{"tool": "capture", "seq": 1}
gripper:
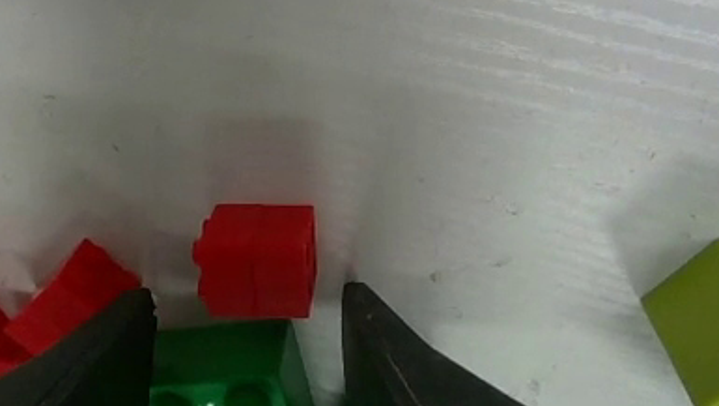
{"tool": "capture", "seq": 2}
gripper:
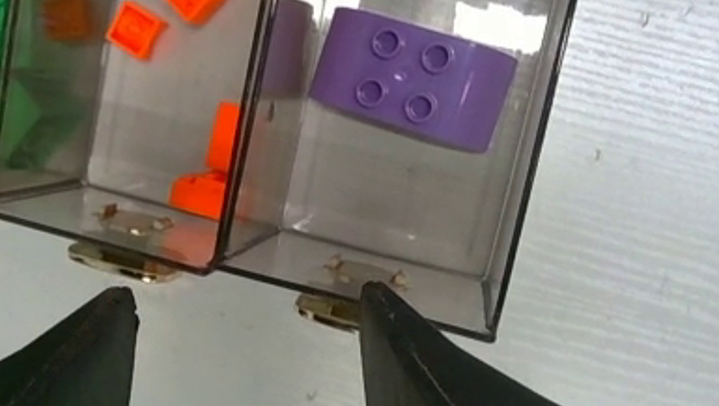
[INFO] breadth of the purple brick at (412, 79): 3.3 centimeters
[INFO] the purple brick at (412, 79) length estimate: 6.0 centimeters
